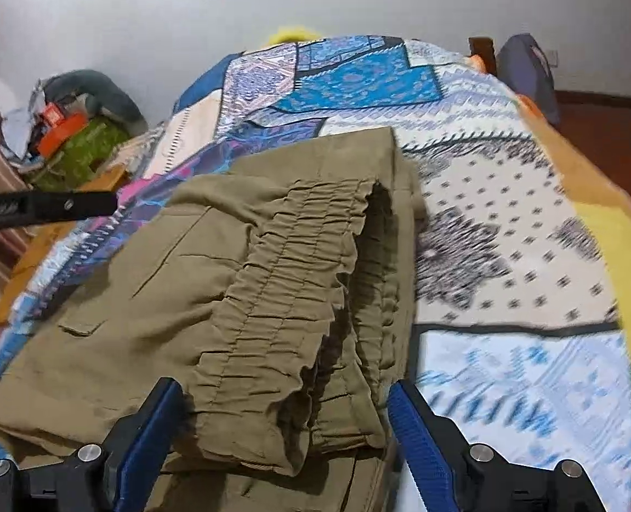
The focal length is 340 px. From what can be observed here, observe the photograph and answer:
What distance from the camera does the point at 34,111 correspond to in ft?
4.201

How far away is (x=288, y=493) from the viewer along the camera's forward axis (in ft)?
0.300

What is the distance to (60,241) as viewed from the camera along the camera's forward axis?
480 mm

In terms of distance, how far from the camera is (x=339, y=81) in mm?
494

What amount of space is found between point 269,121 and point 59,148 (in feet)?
4.706

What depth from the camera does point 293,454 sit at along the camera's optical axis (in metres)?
0.093

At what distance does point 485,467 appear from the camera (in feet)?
0.199

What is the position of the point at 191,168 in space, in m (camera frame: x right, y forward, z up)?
(-0.140, 0.362, 0.103)

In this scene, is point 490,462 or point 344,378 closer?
point 490,462

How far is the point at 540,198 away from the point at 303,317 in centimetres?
21.5

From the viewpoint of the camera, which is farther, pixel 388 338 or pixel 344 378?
pixel 388 338

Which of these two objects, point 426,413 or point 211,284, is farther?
point 211,284

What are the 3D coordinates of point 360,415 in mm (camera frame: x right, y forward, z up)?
(16, 106, -54)

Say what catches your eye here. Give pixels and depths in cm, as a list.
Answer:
- patterned bedspread [515, 245]: 19.7 cm

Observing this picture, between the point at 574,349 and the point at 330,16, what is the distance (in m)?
1.556

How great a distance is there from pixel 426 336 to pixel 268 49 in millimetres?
806

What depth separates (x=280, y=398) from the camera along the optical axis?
102 millimetres

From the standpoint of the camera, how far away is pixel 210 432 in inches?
3.78
